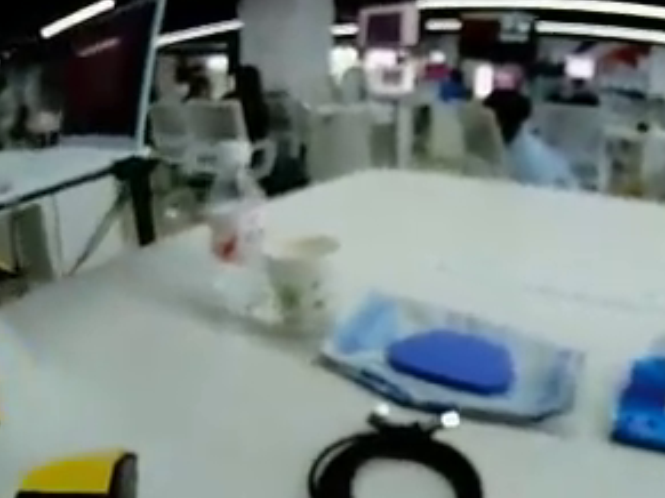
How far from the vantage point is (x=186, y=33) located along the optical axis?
575.0 cm

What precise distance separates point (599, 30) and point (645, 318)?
5890 mm

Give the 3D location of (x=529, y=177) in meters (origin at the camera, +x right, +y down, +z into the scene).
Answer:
(0.890, -0.333, 2.065)

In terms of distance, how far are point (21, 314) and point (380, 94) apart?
353.3cm

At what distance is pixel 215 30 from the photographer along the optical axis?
579.0cm

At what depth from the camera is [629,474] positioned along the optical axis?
9.80 inches

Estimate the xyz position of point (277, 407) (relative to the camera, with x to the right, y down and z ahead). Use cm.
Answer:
(-4.5, 12.2, 35.9)

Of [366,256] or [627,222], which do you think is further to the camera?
[627,222]

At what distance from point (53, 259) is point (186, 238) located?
1.343 metres

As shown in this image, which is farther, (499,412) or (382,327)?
(382,327)

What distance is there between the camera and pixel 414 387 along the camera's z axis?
14.48 inches

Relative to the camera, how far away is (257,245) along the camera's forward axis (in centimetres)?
48.5

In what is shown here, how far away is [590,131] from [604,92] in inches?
115.93

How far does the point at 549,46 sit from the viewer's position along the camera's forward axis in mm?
5151

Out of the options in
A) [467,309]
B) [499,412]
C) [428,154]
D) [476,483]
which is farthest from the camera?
[428,154]

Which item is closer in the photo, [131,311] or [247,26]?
[131,311]

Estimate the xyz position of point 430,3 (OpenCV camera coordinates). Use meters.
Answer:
(1.136, -3.085, 5.420)

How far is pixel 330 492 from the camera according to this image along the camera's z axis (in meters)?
0.262

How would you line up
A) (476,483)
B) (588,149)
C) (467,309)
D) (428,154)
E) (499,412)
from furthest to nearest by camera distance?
(428,154) → (588,149) → (467,309) → (499,412) → (476,483)

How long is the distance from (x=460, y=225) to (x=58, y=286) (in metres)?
0.634

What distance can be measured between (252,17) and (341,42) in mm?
1222

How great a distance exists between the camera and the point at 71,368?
0.407 meters

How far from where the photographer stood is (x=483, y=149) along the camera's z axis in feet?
7.328
